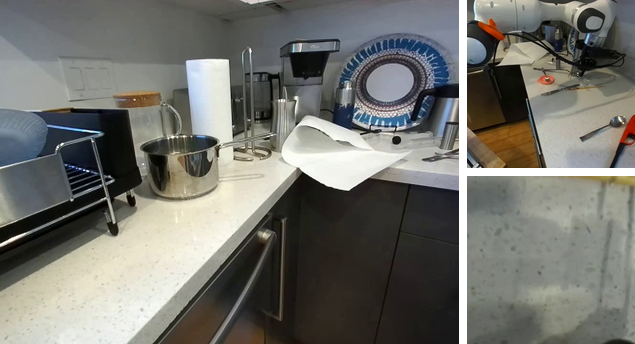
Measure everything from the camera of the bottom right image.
**Would you say pixel (x=579, y=185) lies more than 50 cm from where the camera is?**
No

**Please determine how far apart pixel (x=493, y=262) and pixel (x=535, y=258) are. Round it.**
2 cm

**How far away does pixel (x=595, y=250) sit from the point where this was shot? Round it.**
21 cm

**So how far away from us is pixel (x=493, y=262) in this picture? Round it.**
21 cm

**Depth of pixel (x=557, y=330) from the viewer? Round it.**
23 cm

**Report the point-to-point distance between pixel (x=557, y=330) and pixel (x=595, y=250). Round it.**
6 cm

**distance camera pixel (x=546, y=304)
Round it.**
22 cm

